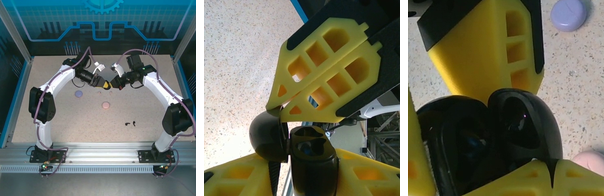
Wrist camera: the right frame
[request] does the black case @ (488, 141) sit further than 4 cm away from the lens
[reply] yes
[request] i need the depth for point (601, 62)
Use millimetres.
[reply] That's 305 mm.
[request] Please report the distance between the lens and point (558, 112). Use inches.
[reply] Around 12.5 in.
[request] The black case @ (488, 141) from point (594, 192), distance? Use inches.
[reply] I get 1.5 in.
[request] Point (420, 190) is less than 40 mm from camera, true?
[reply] no
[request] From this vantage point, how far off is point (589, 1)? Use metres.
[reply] It's 0.336 m away.
